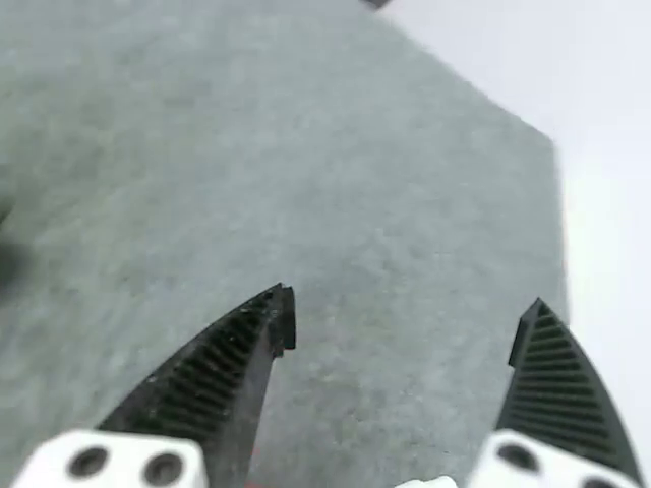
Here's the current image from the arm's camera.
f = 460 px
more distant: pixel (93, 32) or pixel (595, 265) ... Pixel (595, 265).
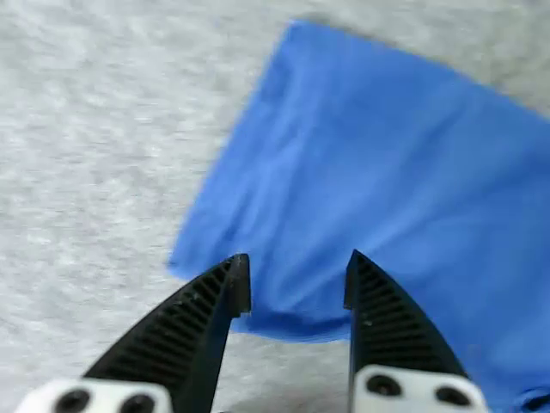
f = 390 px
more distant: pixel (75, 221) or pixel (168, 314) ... Pixel (75, 221).
